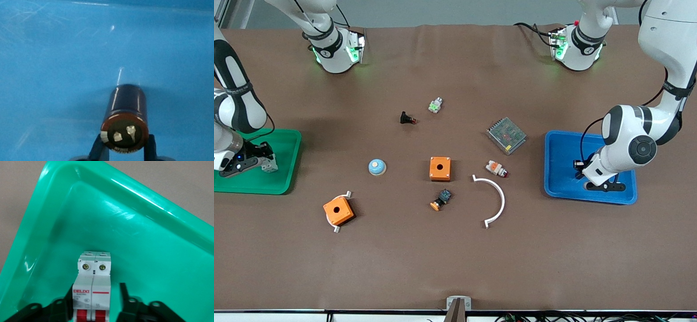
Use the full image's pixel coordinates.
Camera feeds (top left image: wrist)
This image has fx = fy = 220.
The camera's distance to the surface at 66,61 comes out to 174 millimeters.
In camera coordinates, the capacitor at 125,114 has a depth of 135 millimeters.
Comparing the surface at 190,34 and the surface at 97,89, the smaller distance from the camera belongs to the surface at 190,34.
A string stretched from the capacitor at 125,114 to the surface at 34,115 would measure 94 millimeters.
